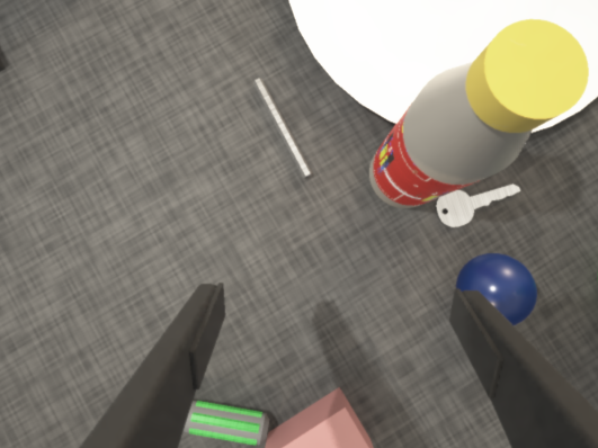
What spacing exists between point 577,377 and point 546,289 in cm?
5.6

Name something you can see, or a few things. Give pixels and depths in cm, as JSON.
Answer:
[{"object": "key", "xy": [466, 205], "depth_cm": 25.0}, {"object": "ball", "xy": [501, 284], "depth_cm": 20.9}, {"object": "block", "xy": [321, 445], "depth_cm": 21.2}, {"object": "bottle", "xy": [480, 114], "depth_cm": 11.9}, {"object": "plate", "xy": [457, 7], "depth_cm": 26.0}, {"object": "screwdriver", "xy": [226, 423], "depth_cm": 22.8}]

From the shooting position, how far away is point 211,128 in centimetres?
25.9

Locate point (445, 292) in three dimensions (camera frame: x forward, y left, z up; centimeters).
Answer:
(24.9, -9.4, -4.3)

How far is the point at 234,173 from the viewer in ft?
0.843

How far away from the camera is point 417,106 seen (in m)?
0.152

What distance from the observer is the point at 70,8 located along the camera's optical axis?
10.50 inches

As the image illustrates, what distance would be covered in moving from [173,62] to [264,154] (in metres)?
0.089

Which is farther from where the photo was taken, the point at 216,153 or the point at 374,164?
the point at 216,153

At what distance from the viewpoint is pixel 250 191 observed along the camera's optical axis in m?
0.256

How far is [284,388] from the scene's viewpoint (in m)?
0.246

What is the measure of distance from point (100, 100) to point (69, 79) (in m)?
0.026

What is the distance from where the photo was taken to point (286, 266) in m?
0.252

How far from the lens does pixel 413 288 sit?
25.0cm

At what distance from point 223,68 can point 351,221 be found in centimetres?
13.5

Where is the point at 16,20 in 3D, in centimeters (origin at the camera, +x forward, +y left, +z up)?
(26.7, 19.3, 13.9)
